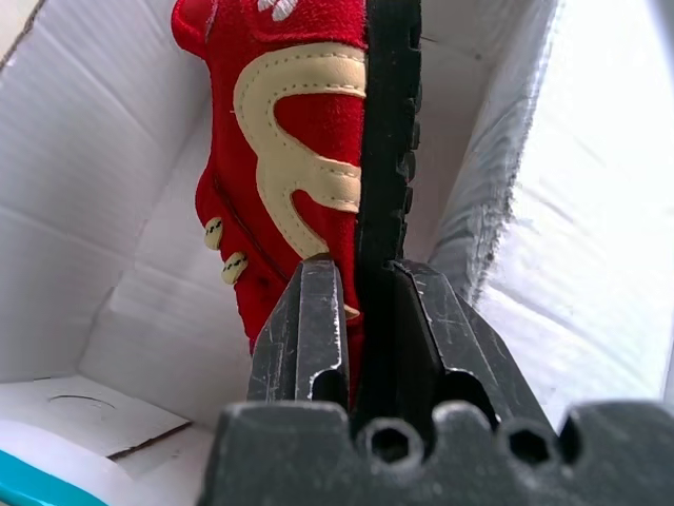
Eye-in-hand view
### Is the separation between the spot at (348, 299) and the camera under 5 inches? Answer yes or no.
yes

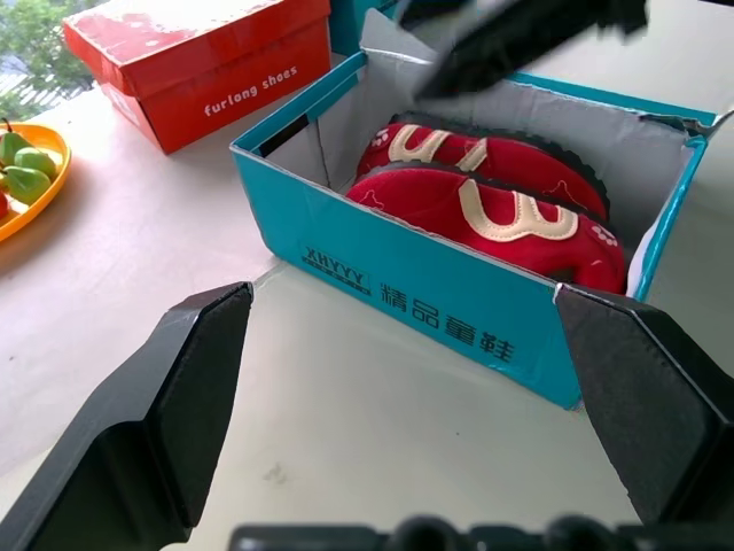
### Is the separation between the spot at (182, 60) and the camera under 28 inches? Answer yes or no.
yes

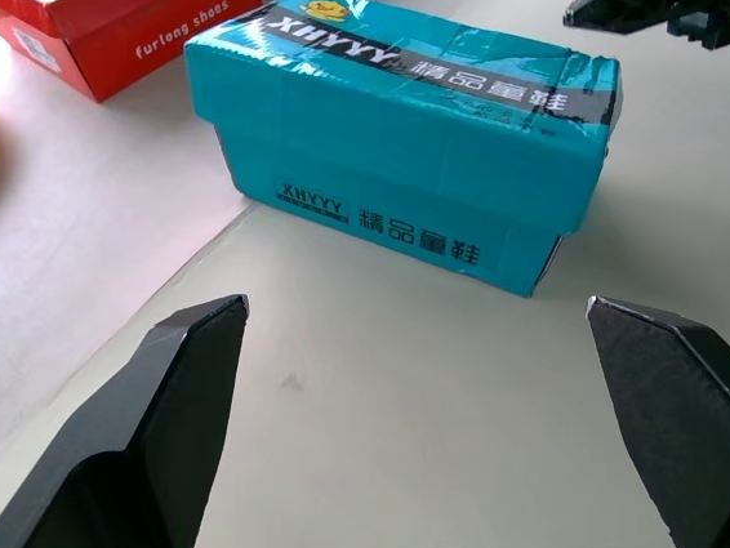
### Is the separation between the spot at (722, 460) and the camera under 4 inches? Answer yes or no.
yes

